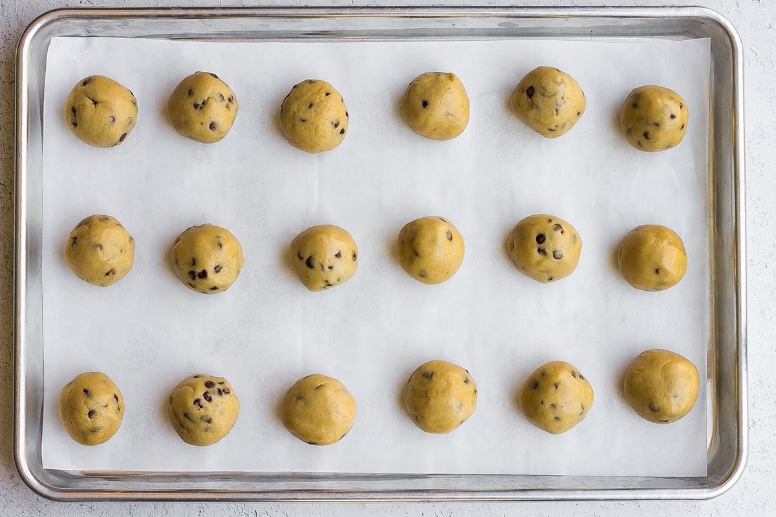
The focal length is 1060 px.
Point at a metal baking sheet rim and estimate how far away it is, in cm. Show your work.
Position in the image: (209, 490)
Opposite edges: (14, 349), (742, 267)
Size in the image = √((742 − 14)² + (349 − 267)²) = 733 px
Physical size ≈ 44.9 cm
Distance = focal length × physical size / size in the image = 1060 × 44.9 / 733 = 64.9 cm
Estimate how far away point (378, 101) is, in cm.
66.6
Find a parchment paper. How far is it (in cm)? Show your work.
Position in the image: (377, 294)
Opposite edges: (43, 252), (709, 256)
Size in the image = √((709 − 43)² + (256 − 252)²) = 666 px
Physical size ≈ 41.6 cm
Distance = focal length × physical size / size in the image = 1060 × 41.6 / 666 = 66.2 cm
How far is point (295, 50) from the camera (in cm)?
66.5
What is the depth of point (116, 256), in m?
0.65
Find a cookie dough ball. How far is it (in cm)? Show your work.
Position in the image: (661, 386)
Opposite edges: (631, 362), (690, 409)
Size in the image = √((690 − 631)² + (409 − 362)²) = 75 px
Physical size ≈ 4.6 cm
Distance = focal length × physical size / size in the image = 1060 × 4.6 / 75 = 65.0 cm
